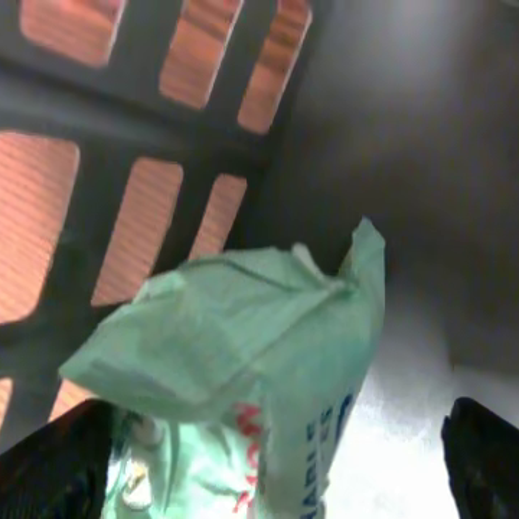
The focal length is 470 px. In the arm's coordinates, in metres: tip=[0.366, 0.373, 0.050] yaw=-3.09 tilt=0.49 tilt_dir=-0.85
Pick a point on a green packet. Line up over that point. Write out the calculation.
Green packet: pixel (242, 346)
Spot straight below the gripper: (268, 425)
Offset right in the picture ≈ 0.001 m
Offset up in the picture ≈ 0.020 m
Picture right, in the arm's axes = (cos(yaw), sin(yaw)) = (cos(-3.09), sin(-3.09)) = (-0.999, -0.052)
Picture up, in the arm's axes = (-sin(yaw), cos(yaw)) = (0.052, -0.999)
Move = offset right × picture right + offset up × picture up = 0.001 × (-0.999, -0.052) + 0.020 × (0.052, -0.999) = (0.000, -0.020) m
New position = tip + move = (0.366, 0.373) + (0.000, -0.020) = (0.366, 0.353) m
Distance to move = √(0.000² + (-0.020)²) = 0.02000 m
Lined up already (within 0.02 m)? 0.02000 ≥ 0.02, so no
